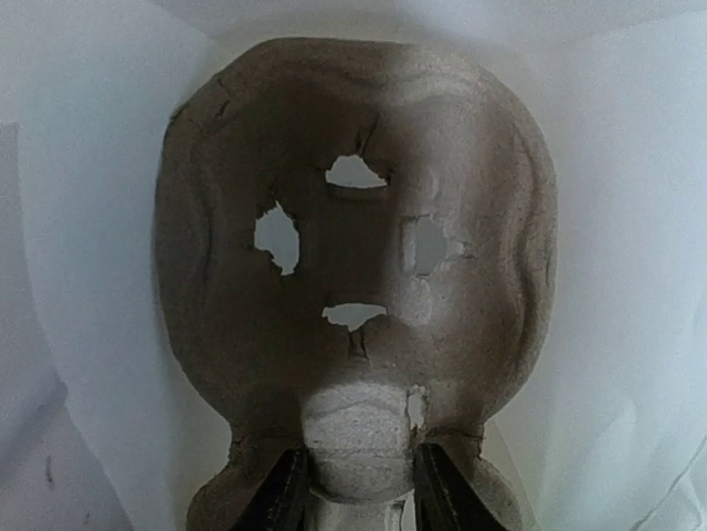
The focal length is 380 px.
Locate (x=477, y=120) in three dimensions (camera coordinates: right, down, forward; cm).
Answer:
(3.2, -3.8, 9.3)

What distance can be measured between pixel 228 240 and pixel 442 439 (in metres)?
0.077

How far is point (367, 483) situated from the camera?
86 mm

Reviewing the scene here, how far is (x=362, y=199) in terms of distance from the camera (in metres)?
0.098

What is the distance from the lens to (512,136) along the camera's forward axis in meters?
0.093

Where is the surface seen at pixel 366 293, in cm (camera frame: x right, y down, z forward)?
(0.2, 0.8, 9.9)

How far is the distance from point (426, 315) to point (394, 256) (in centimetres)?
1.8

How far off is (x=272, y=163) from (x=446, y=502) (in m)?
0.093

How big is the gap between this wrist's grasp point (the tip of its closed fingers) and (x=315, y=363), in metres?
0.031

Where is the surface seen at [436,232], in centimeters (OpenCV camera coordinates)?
(2.0, -0.8, 9.6)

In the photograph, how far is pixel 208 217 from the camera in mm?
96

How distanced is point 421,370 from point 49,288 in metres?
0.111

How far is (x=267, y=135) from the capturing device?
0.097 m

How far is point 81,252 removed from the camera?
9.2 cm

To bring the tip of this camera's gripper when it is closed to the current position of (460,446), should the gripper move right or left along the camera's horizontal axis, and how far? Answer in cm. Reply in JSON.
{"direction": "right", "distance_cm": 2.4}

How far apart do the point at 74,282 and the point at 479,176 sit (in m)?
0.122

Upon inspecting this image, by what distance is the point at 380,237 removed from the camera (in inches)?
3.84

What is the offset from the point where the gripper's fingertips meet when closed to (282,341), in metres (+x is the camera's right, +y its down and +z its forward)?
(-0.022, -0.034, 0.004)

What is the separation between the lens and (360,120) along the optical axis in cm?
9.5

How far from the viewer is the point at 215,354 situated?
0.310 ft
